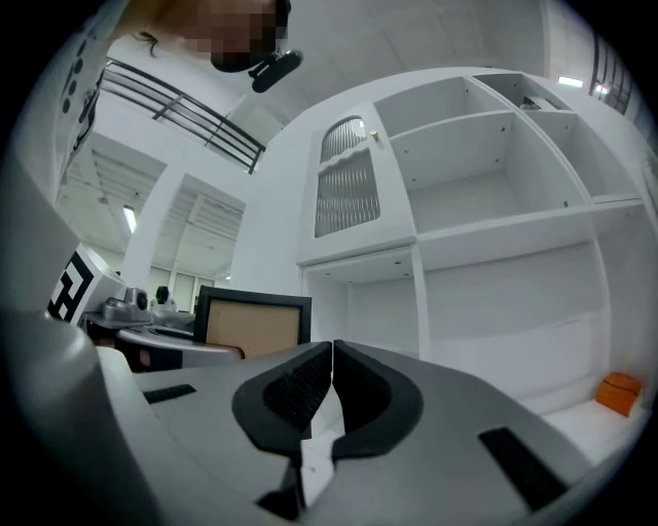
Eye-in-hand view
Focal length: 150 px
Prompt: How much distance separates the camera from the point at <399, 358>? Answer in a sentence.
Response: Relative to the camera, the point at <399, 358> sits at a depth of 3.0 inches.

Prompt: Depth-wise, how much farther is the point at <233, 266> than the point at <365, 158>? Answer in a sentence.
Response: The range offset of the point at <233, 266> beyond the point at <365, 158> is 44.2 inches.

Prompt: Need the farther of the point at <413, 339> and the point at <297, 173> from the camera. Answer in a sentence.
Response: Between the point at <413, 339> and the point at <297, 173>, the more distant from the lens is the point at <297, 173>.

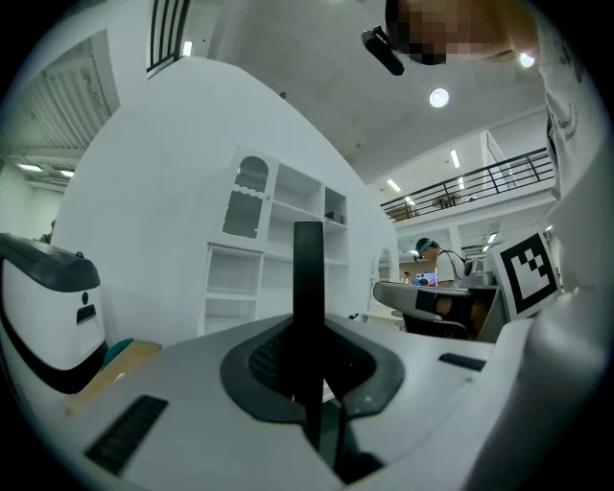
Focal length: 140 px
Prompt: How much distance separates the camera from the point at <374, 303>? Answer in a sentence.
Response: Relative to the camera, the point at <374, 303> sits at a depth of 63.0 inches.

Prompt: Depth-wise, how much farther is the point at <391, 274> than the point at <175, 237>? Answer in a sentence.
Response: The range offset of the point at <391, 274> beyond the point at <175, 237> is 51.3 inches.

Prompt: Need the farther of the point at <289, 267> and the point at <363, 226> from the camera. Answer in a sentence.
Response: Between the point at <289, 267> and the point at <363, 226>, the more distant from the lens is the point at <363, 226>.

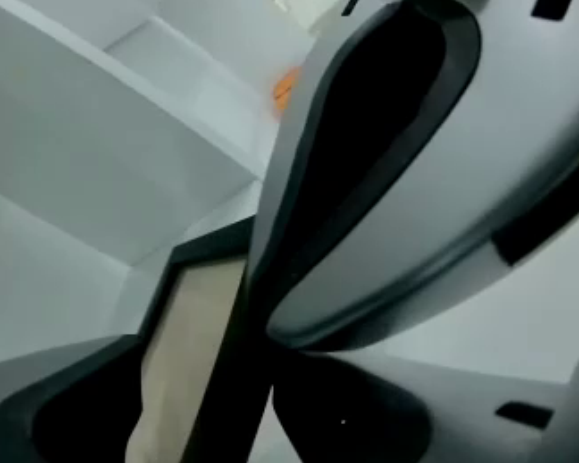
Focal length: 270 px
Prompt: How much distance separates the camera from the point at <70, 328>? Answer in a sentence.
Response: Relative to the camera, the point at <70, 328> sits at a depth of 8.9 inches.

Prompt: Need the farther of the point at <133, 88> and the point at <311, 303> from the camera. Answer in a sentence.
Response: Between the point at <133, 88> and the point at <311, 303>, the more distant from the lens is the point at <133, 88>.

